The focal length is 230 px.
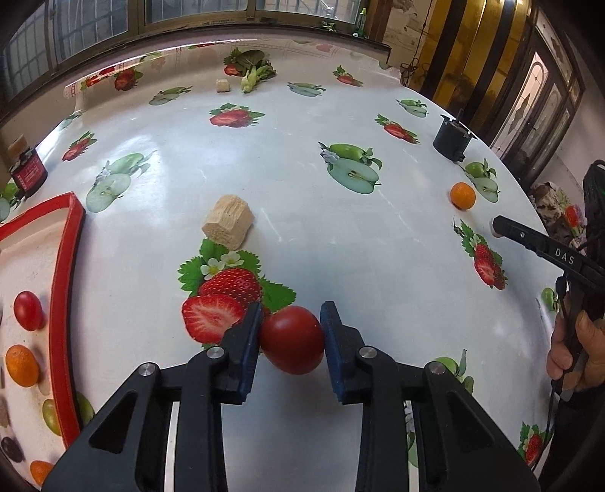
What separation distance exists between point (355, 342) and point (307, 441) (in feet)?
0.260

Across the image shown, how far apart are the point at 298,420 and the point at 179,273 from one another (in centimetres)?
12.4

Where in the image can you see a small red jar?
[27,173]

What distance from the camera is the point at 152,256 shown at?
6.08 inches

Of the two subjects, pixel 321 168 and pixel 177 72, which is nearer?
pixel 321 168

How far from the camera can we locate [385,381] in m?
0.062

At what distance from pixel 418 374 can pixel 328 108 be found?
384 millimetres

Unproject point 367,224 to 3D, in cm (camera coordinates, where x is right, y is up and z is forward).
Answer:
(6.8, 2.1, 19.8)

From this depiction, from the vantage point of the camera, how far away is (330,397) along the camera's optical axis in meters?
0.119

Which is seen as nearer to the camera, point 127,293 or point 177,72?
point 127,293

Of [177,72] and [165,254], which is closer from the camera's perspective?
[165,254]

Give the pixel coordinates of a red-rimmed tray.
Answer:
(60,302)

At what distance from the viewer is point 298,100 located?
33.4 centimetres

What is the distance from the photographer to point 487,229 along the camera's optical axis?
0.748ft

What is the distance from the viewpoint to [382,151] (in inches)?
10.86

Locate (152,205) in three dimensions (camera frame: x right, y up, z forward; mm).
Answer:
(-124, 38, 180)

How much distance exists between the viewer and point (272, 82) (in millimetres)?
382

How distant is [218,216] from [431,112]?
21.27 inches

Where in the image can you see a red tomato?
(27, 310)

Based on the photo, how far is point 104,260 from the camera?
145mm
